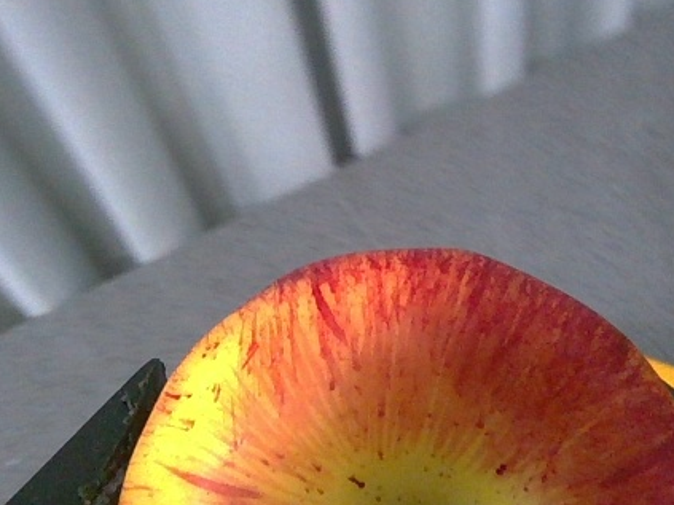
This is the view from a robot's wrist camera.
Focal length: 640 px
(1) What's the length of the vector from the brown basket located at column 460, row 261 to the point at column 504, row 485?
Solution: not visible
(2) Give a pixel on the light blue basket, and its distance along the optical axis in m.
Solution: not in this picture
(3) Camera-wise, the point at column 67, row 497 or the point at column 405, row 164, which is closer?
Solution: the point at column 67, row 497
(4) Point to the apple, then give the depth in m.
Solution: column 431, row 432, 0.07 meters
